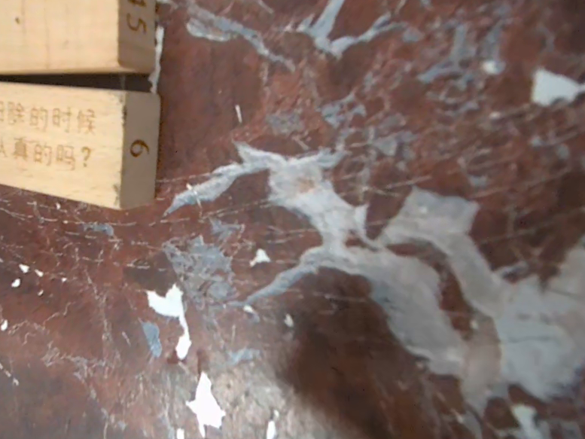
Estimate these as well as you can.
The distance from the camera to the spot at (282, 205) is 11.2 centimeters.
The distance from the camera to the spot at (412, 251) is 10.5 centimeters.
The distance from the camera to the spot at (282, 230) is 11.3 centimeters.
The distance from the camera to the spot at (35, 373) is 14.5 centimeters.
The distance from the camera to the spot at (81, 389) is 13.9 centimeters.
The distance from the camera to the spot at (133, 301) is 12.9 centimeters.
